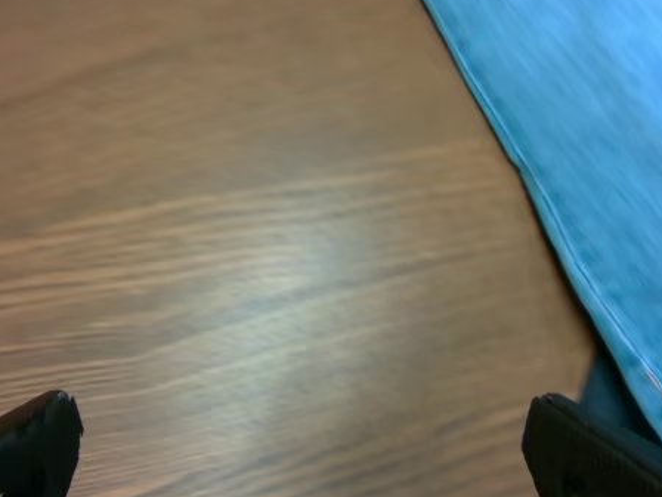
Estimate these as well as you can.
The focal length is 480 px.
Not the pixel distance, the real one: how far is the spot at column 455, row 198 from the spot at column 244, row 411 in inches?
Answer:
7.2
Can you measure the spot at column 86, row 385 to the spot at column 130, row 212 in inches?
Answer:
4.3
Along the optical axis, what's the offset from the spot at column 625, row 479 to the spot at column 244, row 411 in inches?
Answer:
8.1
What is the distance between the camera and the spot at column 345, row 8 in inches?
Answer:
13.3
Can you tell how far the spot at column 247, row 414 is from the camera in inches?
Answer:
10.8
